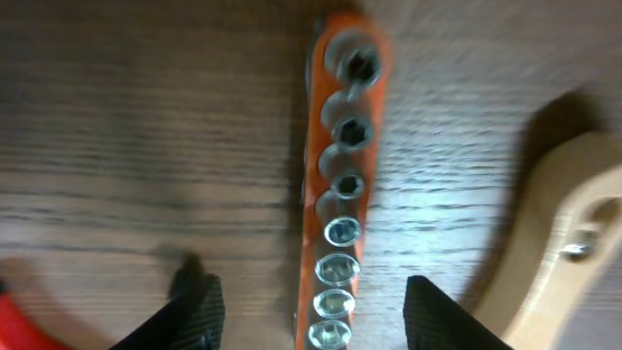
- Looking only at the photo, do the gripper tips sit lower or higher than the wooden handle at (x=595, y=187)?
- lower
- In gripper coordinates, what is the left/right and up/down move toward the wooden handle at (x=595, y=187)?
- 0.072 metres right / 0.027 metres up
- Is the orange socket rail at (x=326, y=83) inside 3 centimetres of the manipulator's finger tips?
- no
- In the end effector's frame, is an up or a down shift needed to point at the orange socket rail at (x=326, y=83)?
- up
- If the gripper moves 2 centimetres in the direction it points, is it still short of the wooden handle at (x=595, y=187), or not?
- no
